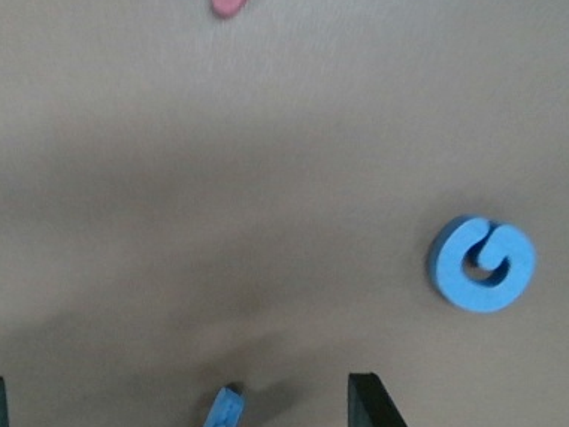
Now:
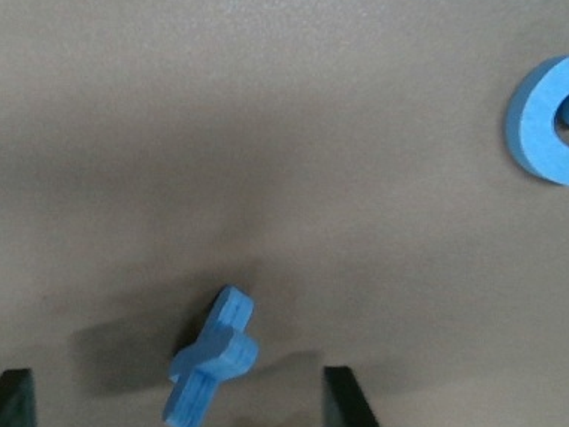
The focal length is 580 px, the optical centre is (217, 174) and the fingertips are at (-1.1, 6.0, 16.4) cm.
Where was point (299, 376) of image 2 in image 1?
out of view
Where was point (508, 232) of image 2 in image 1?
[435, 342]
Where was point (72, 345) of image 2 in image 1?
out of view
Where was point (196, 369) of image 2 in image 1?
out of view
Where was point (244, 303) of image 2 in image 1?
[236, 403]
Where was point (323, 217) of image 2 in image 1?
[299, 327]
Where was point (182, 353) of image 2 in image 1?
out of view
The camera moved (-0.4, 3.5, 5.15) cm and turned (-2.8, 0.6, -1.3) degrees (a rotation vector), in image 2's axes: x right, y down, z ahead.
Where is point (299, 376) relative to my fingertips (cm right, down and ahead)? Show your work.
Match in image 1: out of view, so can't triangulate
Estimated depth ≈ 16.1 cm
Right of the camera = (x - centre x) × depth / focal length = (299 - 217) × 16.1 / 580 = 2.3 cm
Down from the camera = (y - centre y) × depth / focal length = (376 - 174) × 16.1 / 580 = 5.6 cm
Offset = (right, down, depth) - fingertips = (2.3, 5.6, 16.1) - (-1.1, 6.0, 16.4) = (3.4, -0.4, -0.3) cm
Between the fingers? maybe
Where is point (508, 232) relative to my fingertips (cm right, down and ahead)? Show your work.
Match in image 1: (435, 342)
Lens distortion: small
Corrected for the turn = (435, 342) rotated by (2.8, -0.6, 1.3) degrees = (422, 316)
Parallax in x = 422 - 508 = -86 px
Pixels from centre = 422 - 217 = 205 px
Depth = (focal length × move right - pixels from centre × move ahead) / parallax = (580 × (-0.4) - 205 × 5.15) / (-86) = (-232 - 1055.75) / (-86) = -1287.75 / (-86) = 15.0 cm
Right of the camera = (x - centre x) × depth / focal length = (508 - 217) × 15.0 / 580 = 7.5 cm
Down from the camera = (y - centre y) × depth / focal length = (232 - 174) × 15.0 / 580 = 1.5 cm
Offset = (right, down, depth) - fingertips = (7.5, 1.5, 15.0) - (-1.1, 6.0, 16.4) = (8.6, -4.5, -1.4) cm
Between the fingers? no
